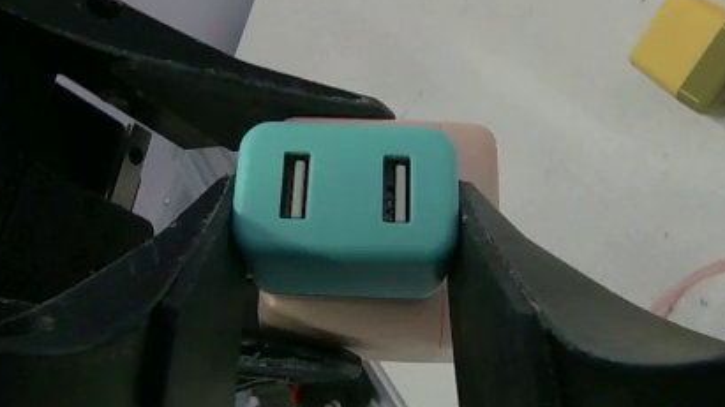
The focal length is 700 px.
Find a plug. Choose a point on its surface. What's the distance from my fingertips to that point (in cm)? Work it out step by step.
Where the fingertips would meet: at (348, 196), depth ≈ 14.9 cm
Plug: at (346, 212), depth ≈ 12.1 cm
Ahead = object depth − fingertip depth = 12.1 − 14.9 = -2.8 cm
Right of the fingertips ≈ 0.0 cm
Down from the fingertips ≈ -0.1 cm
Straight-line distance = √(ahead² + right² + down²) = √((-2.8)² + 0.0² + (-0.1)²) = 2.8 cm
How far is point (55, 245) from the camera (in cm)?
18.6
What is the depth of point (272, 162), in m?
0.126
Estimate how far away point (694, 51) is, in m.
0.290
